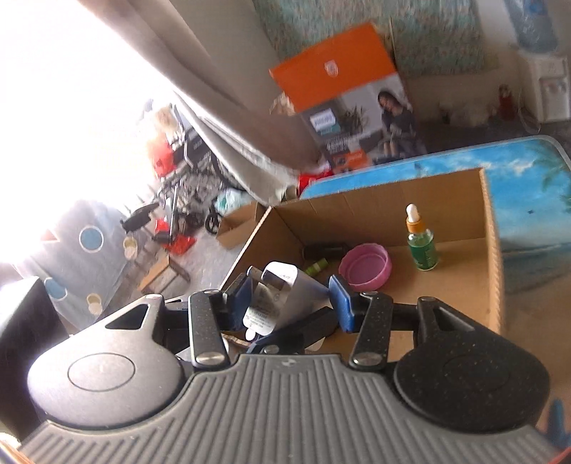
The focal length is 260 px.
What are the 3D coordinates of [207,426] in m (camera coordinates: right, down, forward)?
(-0.015, 0.038, 0.036)

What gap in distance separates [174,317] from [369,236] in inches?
13.50

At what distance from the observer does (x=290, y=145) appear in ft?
4.92

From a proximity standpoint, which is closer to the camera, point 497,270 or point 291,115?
point 497,270

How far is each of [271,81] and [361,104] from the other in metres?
0.76

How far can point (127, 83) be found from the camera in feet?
5.87

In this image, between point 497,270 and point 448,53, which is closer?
point 497,270

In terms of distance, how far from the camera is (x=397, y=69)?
2.745ft

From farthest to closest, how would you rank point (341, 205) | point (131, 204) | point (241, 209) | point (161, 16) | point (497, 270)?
point (131, 204), point (241, 209), point (161, 16), point (341, 205), point (497, 270)

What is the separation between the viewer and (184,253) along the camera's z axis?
6.575 ft

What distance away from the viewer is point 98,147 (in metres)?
1.88

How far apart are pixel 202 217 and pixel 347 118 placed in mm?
1463

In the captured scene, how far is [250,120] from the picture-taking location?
4.414ft

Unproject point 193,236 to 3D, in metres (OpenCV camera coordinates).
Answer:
(-0.787, 0.155, 2.108)

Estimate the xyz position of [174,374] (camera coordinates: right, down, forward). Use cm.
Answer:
(-2.6, 3.5, 4.8)

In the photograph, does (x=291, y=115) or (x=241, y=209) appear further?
(x=241, y=209)

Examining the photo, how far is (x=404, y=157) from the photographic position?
105.2cm

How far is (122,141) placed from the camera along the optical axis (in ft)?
6.73

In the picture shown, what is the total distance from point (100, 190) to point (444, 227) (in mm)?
2465

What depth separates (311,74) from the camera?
2.999ft

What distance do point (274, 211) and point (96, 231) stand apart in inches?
86.11

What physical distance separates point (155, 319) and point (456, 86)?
1.73 meters

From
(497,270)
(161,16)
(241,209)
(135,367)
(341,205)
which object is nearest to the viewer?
(135,367)
